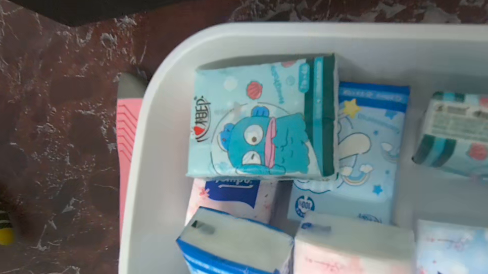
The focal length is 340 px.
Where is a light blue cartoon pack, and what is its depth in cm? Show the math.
Location: (264, 109)
Opposite edges: (191, 116), (335, 117)
Apparent span = sqrt((335 - 191)^2 + (117 - 116)^2) = 144 px
True span: about 7.1 cm
Depth = focal length * true span / apparent span = 340 * 7.1 / 144 = 16.8 cm
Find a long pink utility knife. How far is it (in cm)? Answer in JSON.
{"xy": [130, 84], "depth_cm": 24.1}
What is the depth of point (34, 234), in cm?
28.3
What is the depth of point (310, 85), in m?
0.156
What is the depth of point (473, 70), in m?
0.146
